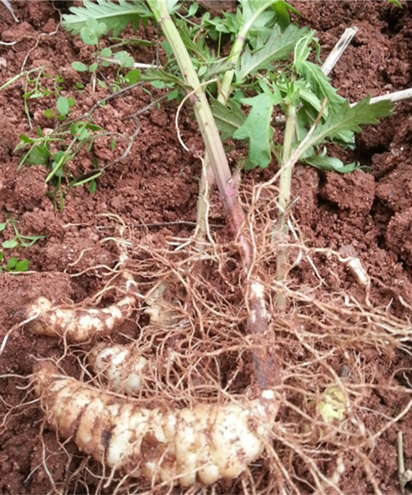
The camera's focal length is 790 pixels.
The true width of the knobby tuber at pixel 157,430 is 4.0 cm.
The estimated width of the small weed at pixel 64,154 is 5.0 cm.
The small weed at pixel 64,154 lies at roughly 52.0 cm from the camera.
